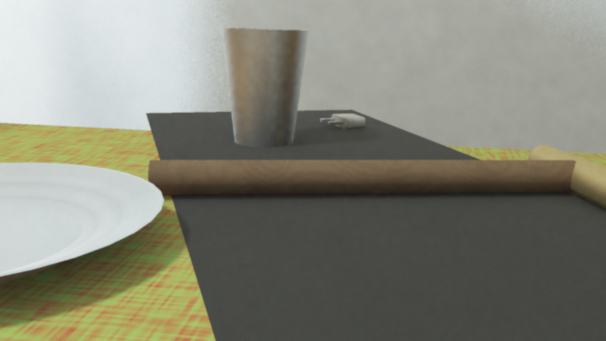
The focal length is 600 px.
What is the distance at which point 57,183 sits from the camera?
0.40m

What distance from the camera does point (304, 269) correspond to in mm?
303

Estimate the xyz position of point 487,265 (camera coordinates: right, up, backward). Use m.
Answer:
(0.098, -0.050, -0.315)

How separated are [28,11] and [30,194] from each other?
742mm

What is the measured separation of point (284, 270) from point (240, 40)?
0.32 metres

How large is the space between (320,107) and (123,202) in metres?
0.65

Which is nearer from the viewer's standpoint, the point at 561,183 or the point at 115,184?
the point at 115,184

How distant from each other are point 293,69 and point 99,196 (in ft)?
0.86

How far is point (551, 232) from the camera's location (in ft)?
1.21

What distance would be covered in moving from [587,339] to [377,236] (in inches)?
5.36

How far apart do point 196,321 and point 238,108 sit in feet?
1.20

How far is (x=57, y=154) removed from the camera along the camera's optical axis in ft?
1.78

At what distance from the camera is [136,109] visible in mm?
1029

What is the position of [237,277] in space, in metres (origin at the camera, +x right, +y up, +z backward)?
(-0.032, -0.052, -0.292)

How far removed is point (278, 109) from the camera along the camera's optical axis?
1.925ft

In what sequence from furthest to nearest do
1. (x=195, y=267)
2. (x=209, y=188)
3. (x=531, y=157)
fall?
(x=531, y=157) → (x=209, y=188) → (x=195, y=267)

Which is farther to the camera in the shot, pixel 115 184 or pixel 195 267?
pixel 115 184

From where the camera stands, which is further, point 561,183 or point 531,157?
point 531,157

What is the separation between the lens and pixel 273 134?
59.4 centimetres

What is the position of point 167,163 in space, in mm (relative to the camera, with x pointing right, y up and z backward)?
(-94, 5, -414)

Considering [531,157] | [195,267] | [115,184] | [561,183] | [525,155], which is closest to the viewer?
[195,267]

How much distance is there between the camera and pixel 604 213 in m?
0.41

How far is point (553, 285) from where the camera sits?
293mm
